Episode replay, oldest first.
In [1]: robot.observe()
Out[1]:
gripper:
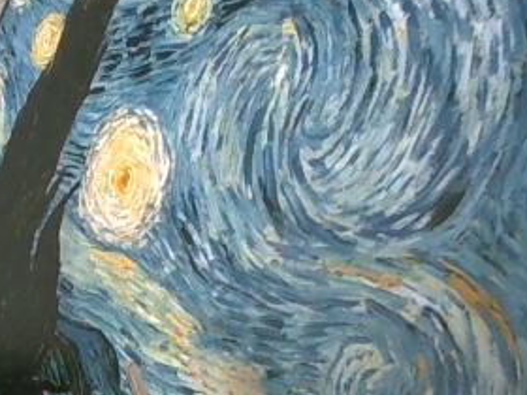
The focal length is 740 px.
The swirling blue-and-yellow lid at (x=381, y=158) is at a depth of 91 millimetres.
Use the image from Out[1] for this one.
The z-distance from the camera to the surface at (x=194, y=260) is 108 millimetres.
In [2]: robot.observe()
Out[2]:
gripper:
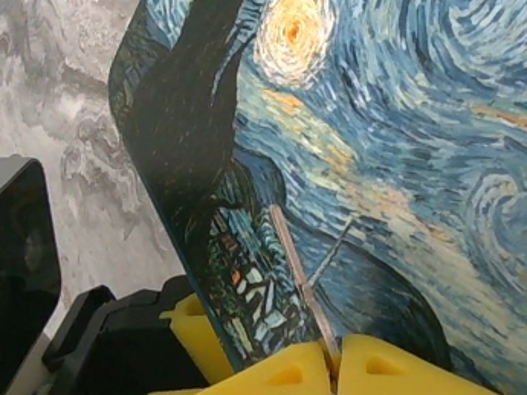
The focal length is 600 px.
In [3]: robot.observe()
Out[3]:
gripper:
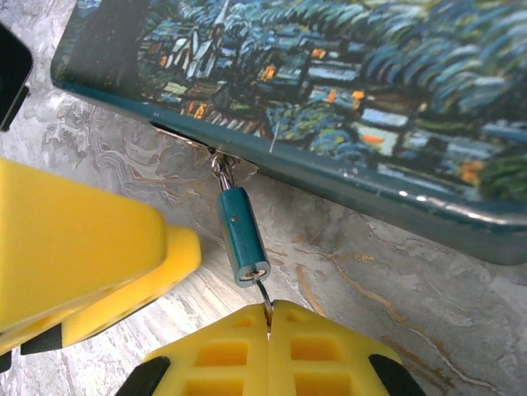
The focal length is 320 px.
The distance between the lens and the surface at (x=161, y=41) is 87 millimetres.
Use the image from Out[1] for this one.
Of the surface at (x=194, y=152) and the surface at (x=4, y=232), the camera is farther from the surface at (x=4, y=232).
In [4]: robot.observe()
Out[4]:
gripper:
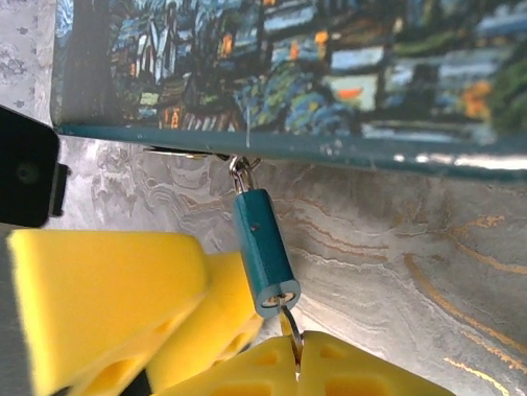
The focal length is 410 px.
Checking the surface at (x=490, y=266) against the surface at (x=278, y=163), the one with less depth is the surface at (x=490, y=266).
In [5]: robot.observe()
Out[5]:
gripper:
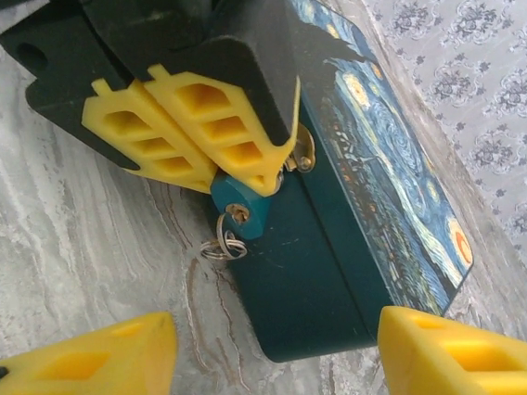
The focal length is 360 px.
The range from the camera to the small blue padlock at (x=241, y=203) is 122 millimetres.
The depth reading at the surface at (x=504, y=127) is 494 millimetres.
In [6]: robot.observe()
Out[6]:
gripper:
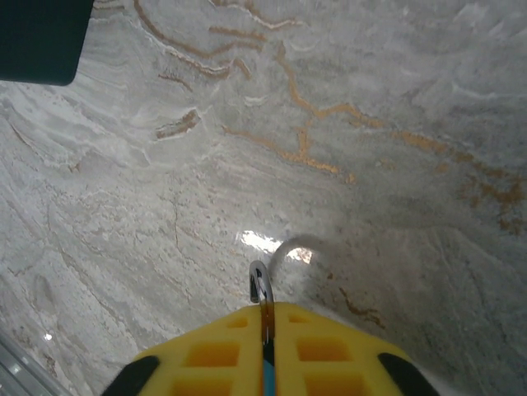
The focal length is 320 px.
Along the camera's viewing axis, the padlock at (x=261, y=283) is 100 millimetres out.
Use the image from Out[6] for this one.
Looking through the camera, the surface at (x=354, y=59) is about 83 millimetres away.
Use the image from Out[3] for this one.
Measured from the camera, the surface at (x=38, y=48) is 405 millimetres away.
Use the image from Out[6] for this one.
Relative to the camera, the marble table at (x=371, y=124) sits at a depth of 84 millimetres.
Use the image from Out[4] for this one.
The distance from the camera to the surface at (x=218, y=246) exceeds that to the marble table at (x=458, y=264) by 95 millimetres.
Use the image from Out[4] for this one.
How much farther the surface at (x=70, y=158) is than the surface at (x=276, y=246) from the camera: 340 millimetres.
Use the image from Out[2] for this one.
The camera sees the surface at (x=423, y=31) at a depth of 91 millimetres.
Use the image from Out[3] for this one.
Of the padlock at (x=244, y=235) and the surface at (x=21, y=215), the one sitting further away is the padlock at (x=244, y=235).
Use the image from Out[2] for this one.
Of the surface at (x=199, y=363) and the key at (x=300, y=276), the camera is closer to the key at (x=300, y=276).
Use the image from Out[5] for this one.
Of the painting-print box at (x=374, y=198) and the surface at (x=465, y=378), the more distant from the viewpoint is the painting-print box at (x=374, y=198).
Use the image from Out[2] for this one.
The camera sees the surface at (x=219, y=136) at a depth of 134 millimetres.
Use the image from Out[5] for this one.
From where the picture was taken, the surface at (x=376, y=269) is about 130 millimetres away.
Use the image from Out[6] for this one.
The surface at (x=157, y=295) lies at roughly 149 millimetres from the camera.
